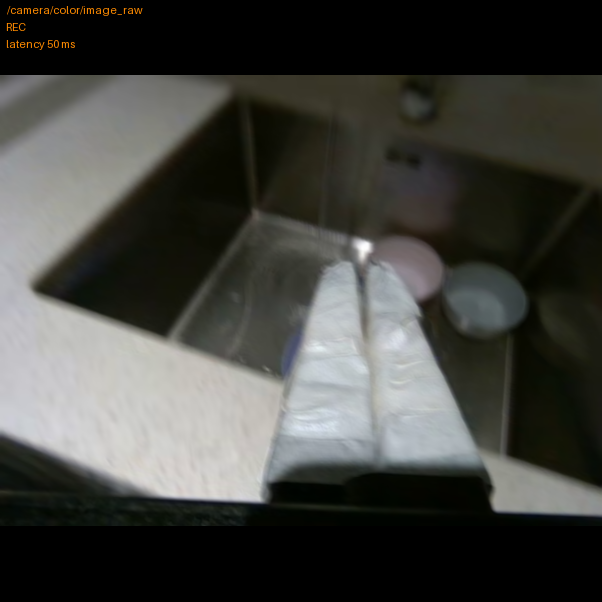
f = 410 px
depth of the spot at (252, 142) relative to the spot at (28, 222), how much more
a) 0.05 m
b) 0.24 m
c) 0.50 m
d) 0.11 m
b) 0.24 m
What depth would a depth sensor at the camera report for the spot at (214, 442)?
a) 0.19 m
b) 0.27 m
b) 0.27 m
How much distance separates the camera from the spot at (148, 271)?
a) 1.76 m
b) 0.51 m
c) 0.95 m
b) 0.51 m
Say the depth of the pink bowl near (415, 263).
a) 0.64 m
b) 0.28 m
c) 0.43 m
a) 0.64 m
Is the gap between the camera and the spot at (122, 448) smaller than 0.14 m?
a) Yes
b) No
b) No
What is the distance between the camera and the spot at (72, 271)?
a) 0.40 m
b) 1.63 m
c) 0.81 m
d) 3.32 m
a) 0.40 m
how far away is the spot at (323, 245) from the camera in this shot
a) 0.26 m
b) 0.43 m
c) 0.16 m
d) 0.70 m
d) 0.70 m
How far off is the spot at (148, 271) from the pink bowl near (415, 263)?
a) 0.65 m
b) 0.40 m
b) 0.40 m
